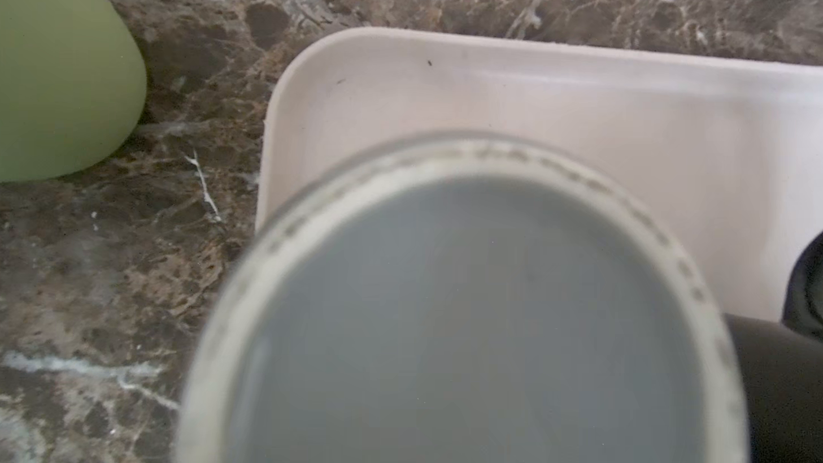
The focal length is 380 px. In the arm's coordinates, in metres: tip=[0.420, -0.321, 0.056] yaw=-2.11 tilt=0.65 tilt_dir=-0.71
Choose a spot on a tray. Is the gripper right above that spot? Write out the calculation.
Tray: pixel (750, 150)
Spot straight below the gripper: (447, 382)
Error right in the image ≈ 0.124 m
Error up in the image ≈ 0.080 m
Image right, in the arm's axes = (cos(yaw), sin(yaw)) = (cos(-2.11), sin(-2.11)) = (-0.513, -0.858)
Image up, in the arm's axes = (-sin(yaw), cos(yaw)) = (0.858, -0.513)
Move = error right × image right + error up × image up = 0.124 × (-0.513, -0.858) + 0.080 × (0.858, -0.513) = (0.005, -0.147) m
Target = tip + move = (0.420, -0.321) + (0.005, -0.147) = (0.425, -0.468) m
Distance to move = √(0.005² + (-0.147)²) = 0.147 m
Lined up (within 0.02 m)? 0.147 ≥ 0.02, so no
